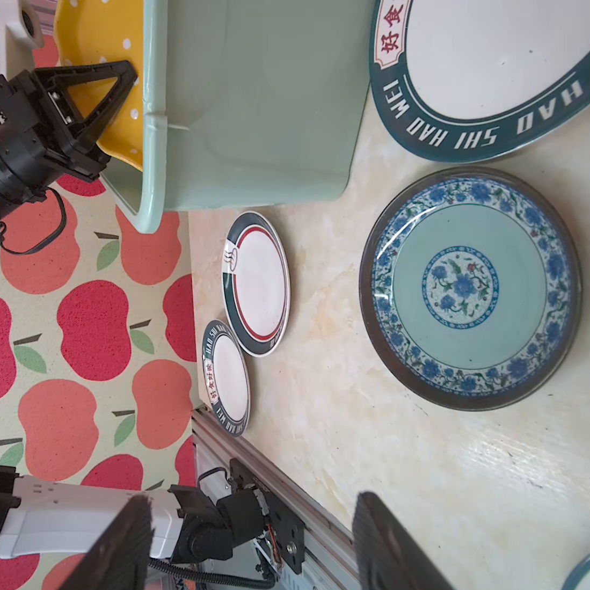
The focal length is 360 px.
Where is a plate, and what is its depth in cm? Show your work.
Location: (468, 264)
Opposite edges: (359, 288), (580, 288)
Size in the image = 580 - 359 = 221 px
Real size ~ 14.5 cm
Distance from the camera = focal length * real size / size in the image = 360 * 14.5 / 221 = 23.6 cm
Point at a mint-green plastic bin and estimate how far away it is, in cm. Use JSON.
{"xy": [254, 74], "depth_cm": 24.3}
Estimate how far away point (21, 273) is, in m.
0.644
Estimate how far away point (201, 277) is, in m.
0.687
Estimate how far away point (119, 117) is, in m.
0.327
